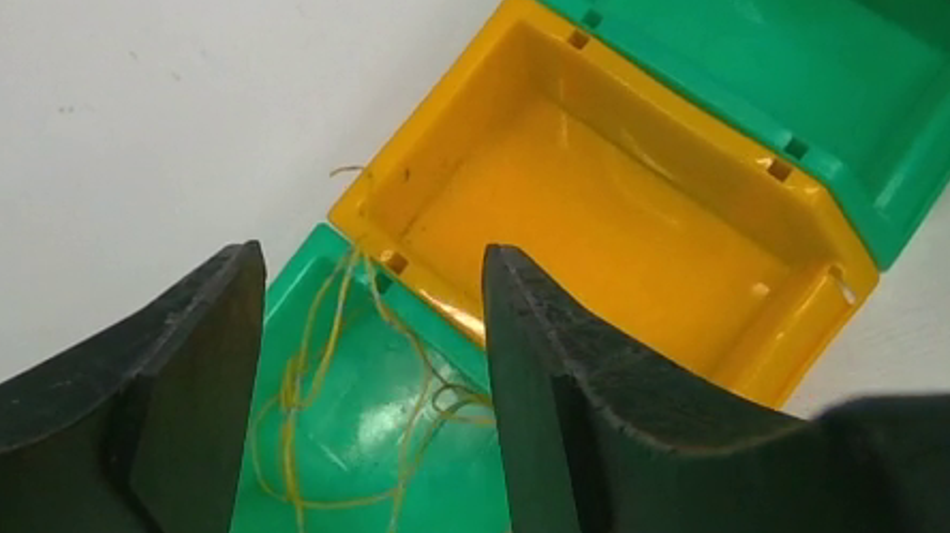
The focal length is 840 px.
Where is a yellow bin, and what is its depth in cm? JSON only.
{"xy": [548, 148], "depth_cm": 39.1}
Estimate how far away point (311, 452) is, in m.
0.373
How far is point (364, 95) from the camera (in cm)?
41.6
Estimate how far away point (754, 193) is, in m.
0.316
